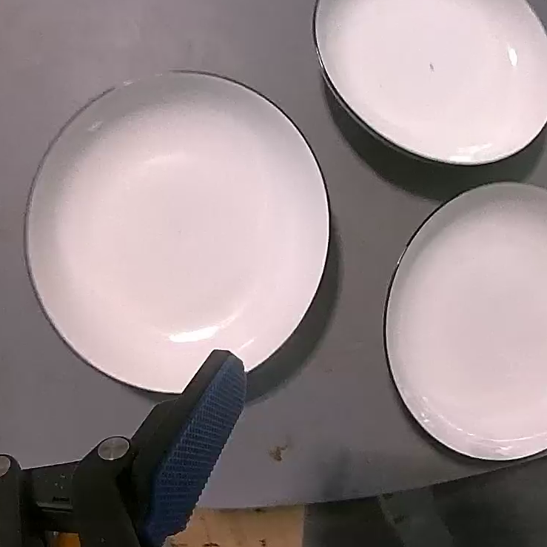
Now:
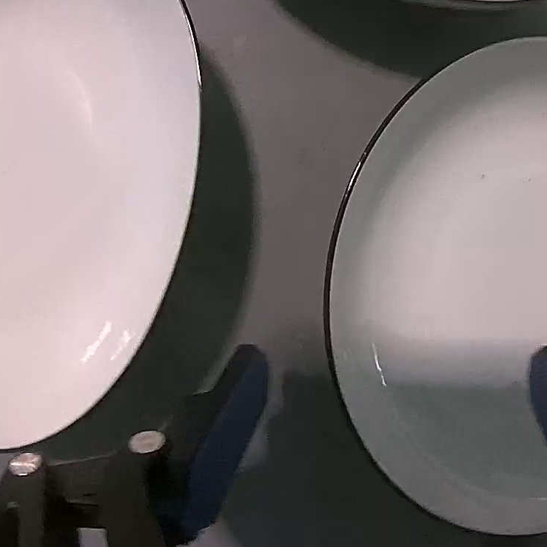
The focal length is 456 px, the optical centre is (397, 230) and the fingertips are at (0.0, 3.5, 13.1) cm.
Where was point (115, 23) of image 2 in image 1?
[260, 154]
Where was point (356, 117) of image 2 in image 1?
[395, 224]
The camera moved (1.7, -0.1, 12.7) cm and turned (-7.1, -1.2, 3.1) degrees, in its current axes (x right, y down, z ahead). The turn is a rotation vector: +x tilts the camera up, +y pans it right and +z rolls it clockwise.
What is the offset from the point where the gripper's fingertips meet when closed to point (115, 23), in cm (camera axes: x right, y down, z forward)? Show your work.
Match in image 1: (260, 154)
Lens distortion: too large to triangulate
Depth by eye ≈ 12.0 cm
Right of the camera ≈ -9.5 cm
Down from the camera ≈ -7.0 cm
Offset = (right, down, depth) − fingertips = (-9.5, -7.0, 12.0) − (0.0, 3.5, 13.1) = (-9.5, -10.5, -1.1) cm
Would closing now pinch that exact spot? no
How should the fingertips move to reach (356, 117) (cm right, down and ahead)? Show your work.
Match in image 1: (395, 224)
Lens distortion: small
Without the rotation = (395, 224) rotated by (7.1, 1.2, -3.1) degrees = (403, 167)
Parallax in y = 167 − 117 = 50 px
Pixels from centre = 167 − 230 = -63 px
Depth = (focal length × move down − pixels from centre × move ahead) / parallax = (456 × (-0.1) − (-63) × 12.7) / 50 = (-45.6 − (-800.1)) / 50 = 754.5 / 50 = 15.1 cm
Right of the camera ≈ -1.4 cm
Down from the camera ≈ -3.9 cm
Offset = (right, down, depth) − fingertips = (-1.4, -3.9, 15.1) − (0.0, 3.5, 13.1) = (-1.4, -7.4, 2.0) cm
Would closing now pinch that exact spot? no
